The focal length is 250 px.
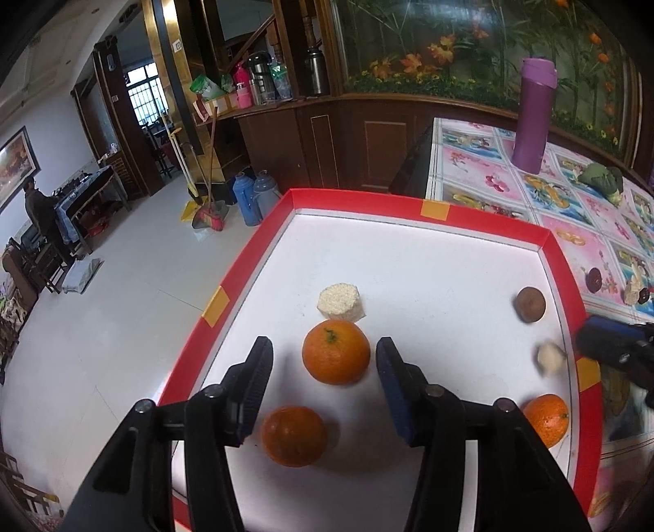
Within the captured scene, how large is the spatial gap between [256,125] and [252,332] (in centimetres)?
148.1

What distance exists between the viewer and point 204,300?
1281 mm

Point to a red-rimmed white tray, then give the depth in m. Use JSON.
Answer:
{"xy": [262, 262], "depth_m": 0.197}

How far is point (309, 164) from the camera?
137.3cm

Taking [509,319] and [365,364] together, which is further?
[509,319]

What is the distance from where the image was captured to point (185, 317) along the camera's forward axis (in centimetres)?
121.8

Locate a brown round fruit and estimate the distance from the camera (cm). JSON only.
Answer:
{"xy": [529, 305], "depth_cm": 13.1}

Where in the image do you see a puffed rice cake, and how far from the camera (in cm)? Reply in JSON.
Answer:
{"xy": [339, 302], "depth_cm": 14.9}

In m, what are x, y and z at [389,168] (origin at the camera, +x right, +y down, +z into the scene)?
(0.373, -0.624, 1.330)

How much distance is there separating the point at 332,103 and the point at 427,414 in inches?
57.26

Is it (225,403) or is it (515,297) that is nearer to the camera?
(225,403)

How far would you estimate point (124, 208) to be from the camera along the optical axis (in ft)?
8.89

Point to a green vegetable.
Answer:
(603, 180)

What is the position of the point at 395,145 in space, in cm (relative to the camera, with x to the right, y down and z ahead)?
(38.8, -71.3, 120.4)

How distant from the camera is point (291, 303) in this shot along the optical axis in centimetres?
17.3

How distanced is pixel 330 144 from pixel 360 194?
4.256 ft

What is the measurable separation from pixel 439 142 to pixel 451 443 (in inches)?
18.42

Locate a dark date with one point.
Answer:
[594, 279]

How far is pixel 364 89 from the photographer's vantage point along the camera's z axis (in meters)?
1.07

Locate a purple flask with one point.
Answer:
[533, 114]

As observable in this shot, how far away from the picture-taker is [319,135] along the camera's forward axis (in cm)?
125.9

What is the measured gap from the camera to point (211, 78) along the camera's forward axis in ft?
4.22

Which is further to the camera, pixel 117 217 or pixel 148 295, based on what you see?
pixel 117 217
